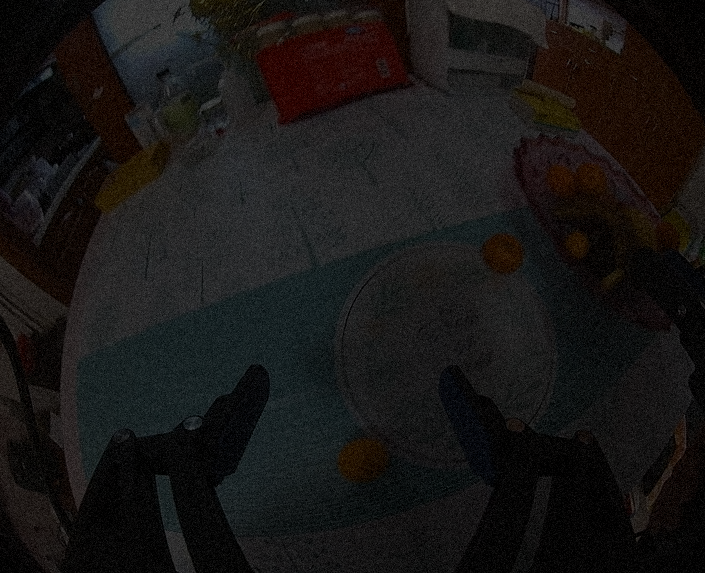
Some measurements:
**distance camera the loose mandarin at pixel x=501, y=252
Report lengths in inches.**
Approximately 8.3 inches.

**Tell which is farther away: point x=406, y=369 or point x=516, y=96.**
I'd go with point x=516, y=96.

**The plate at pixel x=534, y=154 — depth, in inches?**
Depth: 9.3 inches.

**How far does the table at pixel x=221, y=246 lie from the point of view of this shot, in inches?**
Close to 11.4 inches.

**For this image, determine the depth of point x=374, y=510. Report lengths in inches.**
The depth is 6.3 inches.

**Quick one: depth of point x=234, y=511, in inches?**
Approximately 6.5 inches.

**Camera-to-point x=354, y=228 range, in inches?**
It's roughly 10.9 inches from the lens.

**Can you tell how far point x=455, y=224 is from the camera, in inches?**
The camera is 10.5 inches from point x=455, y=224.

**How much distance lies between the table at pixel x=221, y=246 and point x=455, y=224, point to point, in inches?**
That's roughly 10.5 inches.

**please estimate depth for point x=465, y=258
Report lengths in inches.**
Roughly 9.8 inches.

